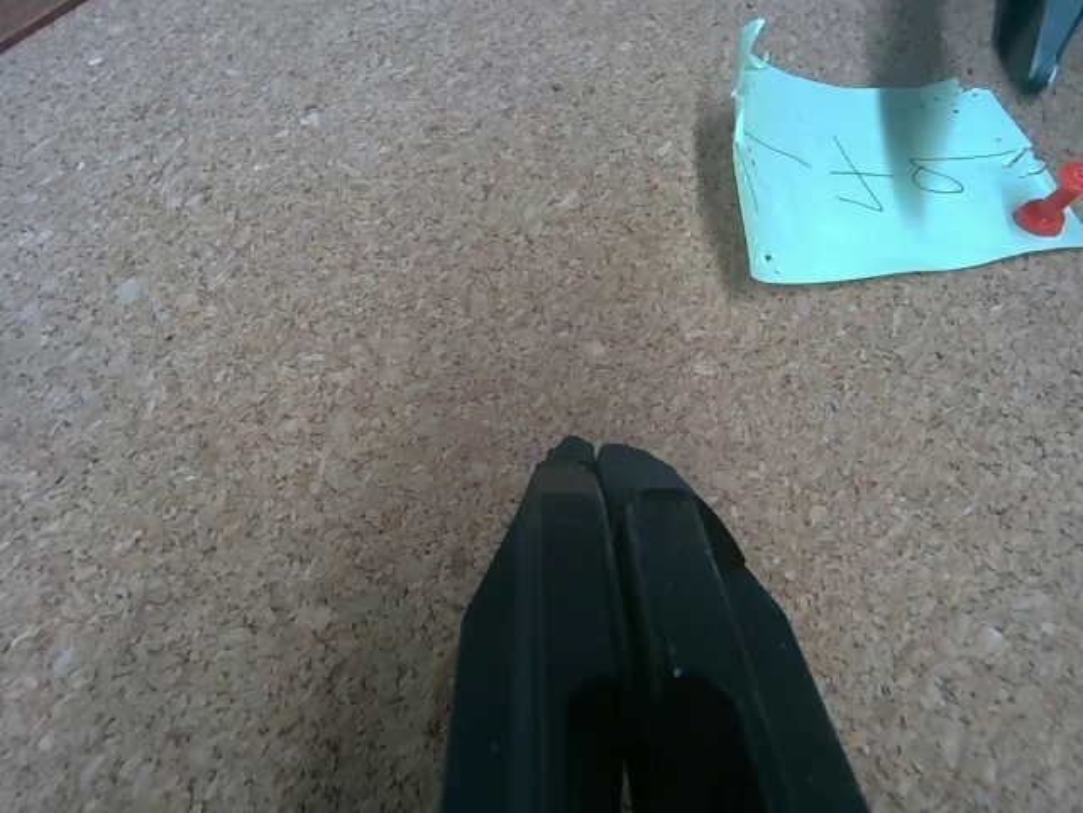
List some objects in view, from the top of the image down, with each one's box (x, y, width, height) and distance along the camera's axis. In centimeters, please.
- light green paper note: [733, 20, 350, 265]; 13.7 cm
- red push pin: [1014, 163, 69, 74]; 12.9 cm

